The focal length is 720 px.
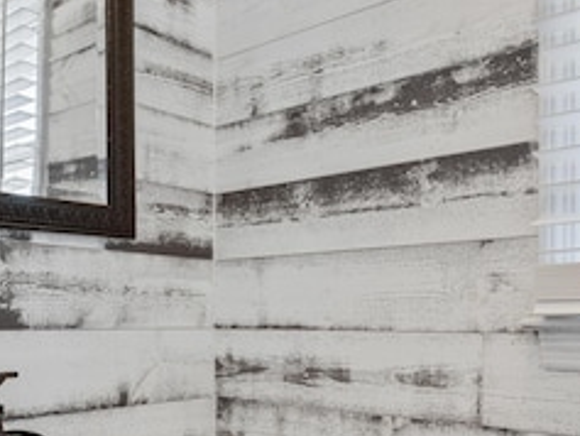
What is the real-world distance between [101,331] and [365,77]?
70cm

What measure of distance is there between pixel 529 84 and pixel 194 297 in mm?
814

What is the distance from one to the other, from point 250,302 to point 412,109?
54 centimetres

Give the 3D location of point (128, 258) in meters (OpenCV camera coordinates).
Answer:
(-0.32, 0.09, 1.47)

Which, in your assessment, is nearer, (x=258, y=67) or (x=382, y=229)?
(x=382, y=229)

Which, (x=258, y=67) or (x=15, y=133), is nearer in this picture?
(x=15, y=133)

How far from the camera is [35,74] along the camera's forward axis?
1.36 metres

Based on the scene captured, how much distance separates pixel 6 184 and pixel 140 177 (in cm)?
29

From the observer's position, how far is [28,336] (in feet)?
4.22

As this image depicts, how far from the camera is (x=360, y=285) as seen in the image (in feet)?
4.50

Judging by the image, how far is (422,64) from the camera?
4.35 ft

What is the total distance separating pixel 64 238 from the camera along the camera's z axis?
137 centimetres

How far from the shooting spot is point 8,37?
135 centimetres

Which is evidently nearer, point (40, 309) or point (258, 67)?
point (40, 309)

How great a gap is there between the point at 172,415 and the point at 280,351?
0.26 meters

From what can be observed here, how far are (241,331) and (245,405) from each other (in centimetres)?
16

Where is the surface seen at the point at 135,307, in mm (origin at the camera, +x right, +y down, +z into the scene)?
(-307, 187, 1467)

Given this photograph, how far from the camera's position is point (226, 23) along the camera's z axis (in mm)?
1705

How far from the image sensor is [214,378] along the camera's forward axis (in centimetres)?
160

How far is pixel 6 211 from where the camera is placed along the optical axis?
1.27 metres

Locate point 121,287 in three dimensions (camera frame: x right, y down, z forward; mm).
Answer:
(-330, 145, 1448)
